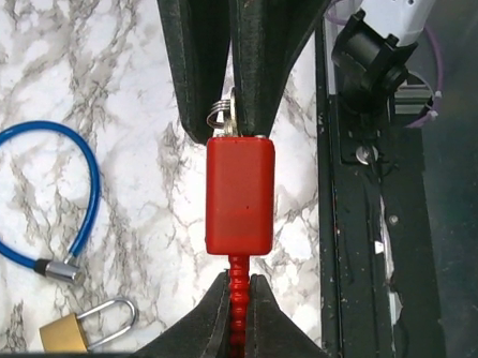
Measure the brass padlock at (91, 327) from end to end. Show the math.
Actual span ~ 11.7 cm
Edges: (43, 345), (137, 311)
Span in the image = sqrt((137 - 43)**2 + (345 - 311)**2) = 100 px
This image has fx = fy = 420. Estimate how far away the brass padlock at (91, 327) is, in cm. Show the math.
Depth = focal length * actual span / span in the image = 420 * 11.7 / 100 = 49.1 cm
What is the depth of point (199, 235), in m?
0.550
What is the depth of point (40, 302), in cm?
52.7
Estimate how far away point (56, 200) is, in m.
0.566
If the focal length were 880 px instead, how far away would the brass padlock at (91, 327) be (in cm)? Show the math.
Depth = focal length * actual span / span in the image = 880 * 11.7 / 100 = 103.0 cm
